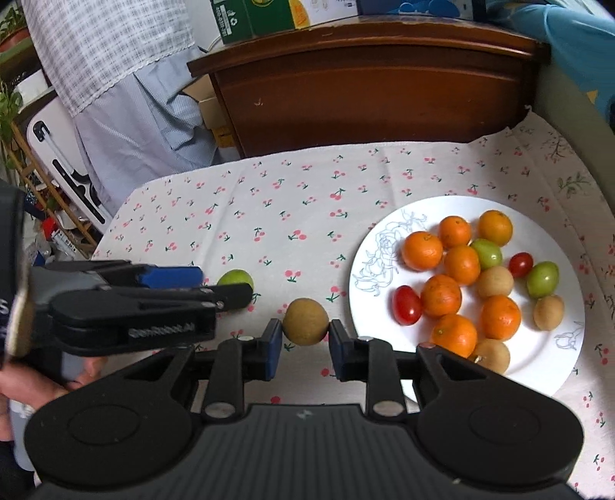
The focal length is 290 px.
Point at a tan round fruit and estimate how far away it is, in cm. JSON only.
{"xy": [306, 318], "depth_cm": 14.1}
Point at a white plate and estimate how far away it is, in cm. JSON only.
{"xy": [381, 276], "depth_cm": 21.8}
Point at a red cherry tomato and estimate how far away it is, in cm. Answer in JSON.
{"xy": [406, 306], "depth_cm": 18.5}
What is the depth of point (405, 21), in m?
0.225
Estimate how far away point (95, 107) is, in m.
0.453
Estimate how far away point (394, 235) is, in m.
0.240
